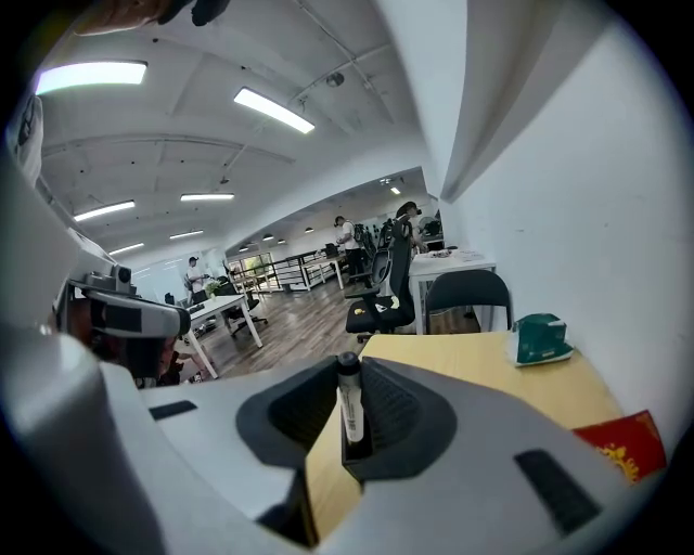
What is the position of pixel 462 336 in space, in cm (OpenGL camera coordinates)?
(34.1, -18.1, -42.6)

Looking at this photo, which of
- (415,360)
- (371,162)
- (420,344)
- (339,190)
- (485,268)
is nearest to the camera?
(415,360)

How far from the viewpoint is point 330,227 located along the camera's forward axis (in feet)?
16.715

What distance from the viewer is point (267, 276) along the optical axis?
16.777 ft

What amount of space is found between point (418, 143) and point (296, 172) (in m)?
2.858

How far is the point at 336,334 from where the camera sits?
206.8cm

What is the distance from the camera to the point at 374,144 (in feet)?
8.695

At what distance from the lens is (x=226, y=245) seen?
5.468 meters

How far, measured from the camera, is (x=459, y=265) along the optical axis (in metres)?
1.019

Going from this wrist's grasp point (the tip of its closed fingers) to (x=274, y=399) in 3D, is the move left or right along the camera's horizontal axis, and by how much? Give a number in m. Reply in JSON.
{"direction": "left", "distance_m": 0.021}

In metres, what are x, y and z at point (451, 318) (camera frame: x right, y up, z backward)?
(1.177, -0.477, -1.701)

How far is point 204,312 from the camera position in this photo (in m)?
1.480

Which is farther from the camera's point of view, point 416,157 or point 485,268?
point 416,157

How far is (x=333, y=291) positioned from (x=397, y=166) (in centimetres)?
303.6

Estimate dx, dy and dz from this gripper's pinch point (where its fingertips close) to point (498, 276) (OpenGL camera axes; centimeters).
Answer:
(77.9, 5.4, -57.9)

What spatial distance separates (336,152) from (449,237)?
2.877 m

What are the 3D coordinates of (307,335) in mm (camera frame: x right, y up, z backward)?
(-599, -818, -2186)

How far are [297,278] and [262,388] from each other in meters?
5.034

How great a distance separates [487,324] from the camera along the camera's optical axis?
991 millimetres

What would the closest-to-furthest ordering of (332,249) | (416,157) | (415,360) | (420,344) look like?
(415,360) < (420,344) < (416,157) < (332,249)

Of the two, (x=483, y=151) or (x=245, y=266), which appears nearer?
(x=483, y=151)

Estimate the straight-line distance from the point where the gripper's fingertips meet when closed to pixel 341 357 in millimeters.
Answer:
4

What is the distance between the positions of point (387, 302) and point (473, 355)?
119.3 cm

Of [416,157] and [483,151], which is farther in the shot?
[416,157]

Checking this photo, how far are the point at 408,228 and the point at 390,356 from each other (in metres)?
0.942

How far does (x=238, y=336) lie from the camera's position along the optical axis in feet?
8.236

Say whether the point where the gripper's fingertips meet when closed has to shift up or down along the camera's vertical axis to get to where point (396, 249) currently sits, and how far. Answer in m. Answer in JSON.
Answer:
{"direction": "up", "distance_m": 0.286}
